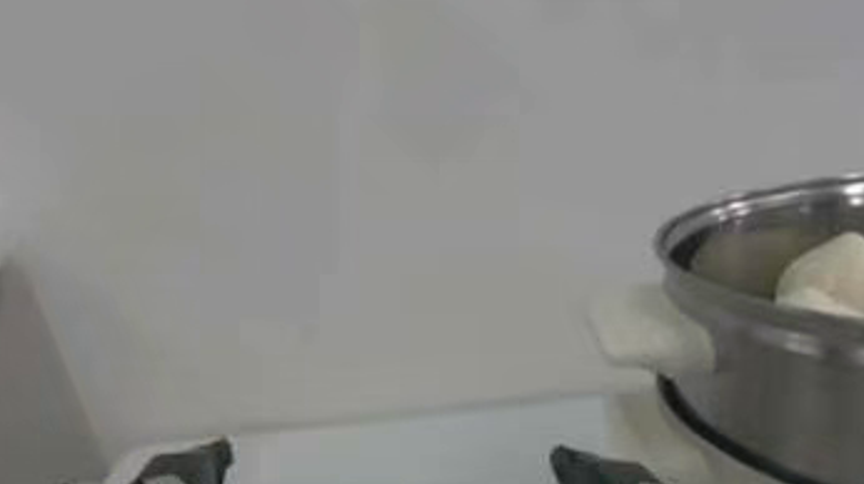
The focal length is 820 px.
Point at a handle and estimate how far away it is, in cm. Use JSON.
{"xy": [650, 338], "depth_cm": 35.6}
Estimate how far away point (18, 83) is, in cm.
70.7
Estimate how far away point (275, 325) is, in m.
0.75
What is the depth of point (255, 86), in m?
0.70
